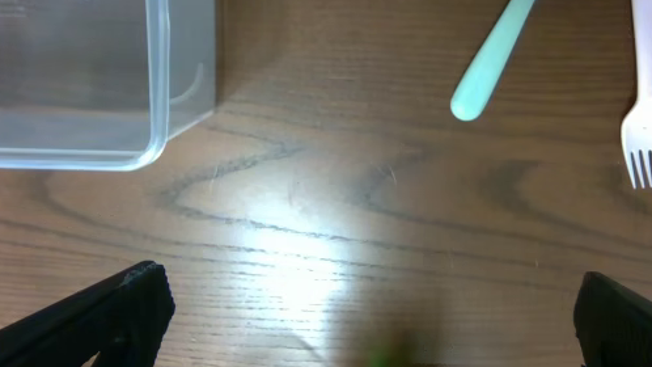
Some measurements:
<question>What sign is the mint-green plastic spoon seen at (477, 84)'s horizontal offset from centre if rightward counts as positive, positive or negative?</question>
<answer>positive</answer>
<question>Gripper's trailing side when heading for the mint-green plastic spoon seen at (477, 84), camera view: right or left?</question>
<answer>left</answer>
